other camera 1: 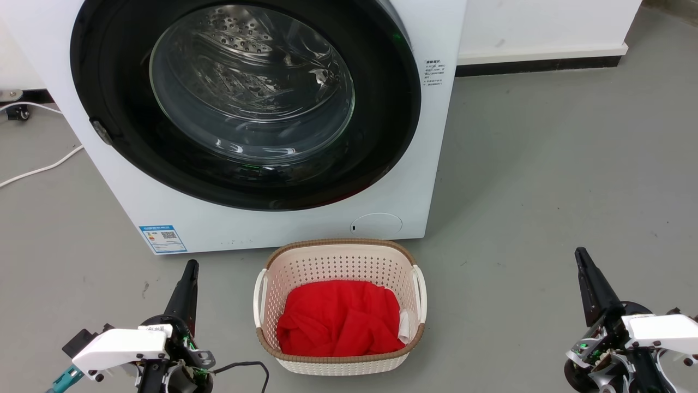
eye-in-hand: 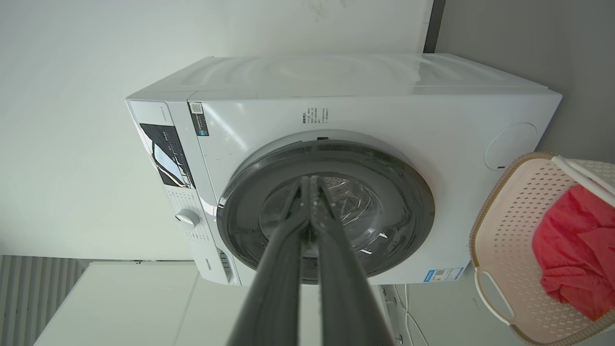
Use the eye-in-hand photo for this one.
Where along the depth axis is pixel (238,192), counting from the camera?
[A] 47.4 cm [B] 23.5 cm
A

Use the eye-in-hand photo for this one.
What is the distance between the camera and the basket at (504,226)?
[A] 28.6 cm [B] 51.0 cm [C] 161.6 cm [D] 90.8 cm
B

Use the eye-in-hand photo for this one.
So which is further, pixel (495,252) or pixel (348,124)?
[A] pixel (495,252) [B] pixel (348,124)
A

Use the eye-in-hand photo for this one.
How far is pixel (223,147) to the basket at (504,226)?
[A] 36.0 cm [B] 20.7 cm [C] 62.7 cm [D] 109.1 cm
C

